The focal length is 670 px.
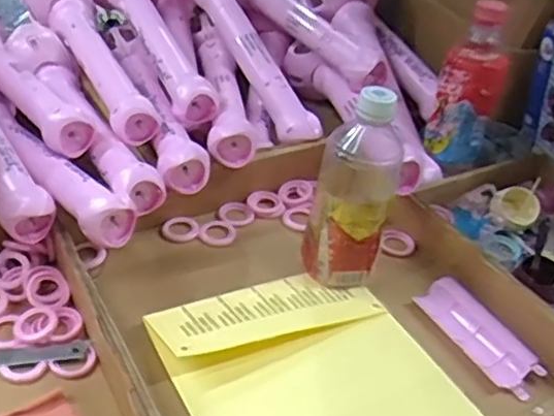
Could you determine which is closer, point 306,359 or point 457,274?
point 306,359

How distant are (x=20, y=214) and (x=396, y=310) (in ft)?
1.13

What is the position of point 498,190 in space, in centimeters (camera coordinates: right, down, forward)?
(23.5, -1.8, 73.4)

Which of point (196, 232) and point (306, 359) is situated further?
point (196, 232)

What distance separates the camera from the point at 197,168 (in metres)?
0.64

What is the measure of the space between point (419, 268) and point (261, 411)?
24.5cm

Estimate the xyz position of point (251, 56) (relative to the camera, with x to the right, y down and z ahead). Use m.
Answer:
(-0.030, -0.172, 0.771)

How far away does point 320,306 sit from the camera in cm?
60.0

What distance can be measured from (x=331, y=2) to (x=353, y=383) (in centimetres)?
47.4

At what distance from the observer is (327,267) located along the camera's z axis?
24.17 inches

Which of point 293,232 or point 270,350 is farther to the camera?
point 293,232

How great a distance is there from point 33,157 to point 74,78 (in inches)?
6.46

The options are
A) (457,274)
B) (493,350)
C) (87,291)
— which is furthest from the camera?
(457,274)

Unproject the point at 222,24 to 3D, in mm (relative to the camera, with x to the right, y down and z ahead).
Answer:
(-66, -217, 802)

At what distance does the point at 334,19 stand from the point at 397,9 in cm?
11.6

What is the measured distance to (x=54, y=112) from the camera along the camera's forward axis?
613mm

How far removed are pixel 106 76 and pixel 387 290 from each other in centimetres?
35.8

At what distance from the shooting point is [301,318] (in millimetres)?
584

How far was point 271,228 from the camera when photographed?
2.269ft

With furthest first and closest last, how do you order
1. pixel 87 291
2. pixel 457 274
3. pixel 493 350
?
pixel 457 274 > pixel 493 350 > pixel 87 291

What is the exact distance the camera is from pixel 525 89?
30.56 inches

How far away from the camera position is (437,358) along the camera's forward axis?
0.58m

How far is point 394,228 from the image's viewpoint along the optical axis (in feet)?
2.34
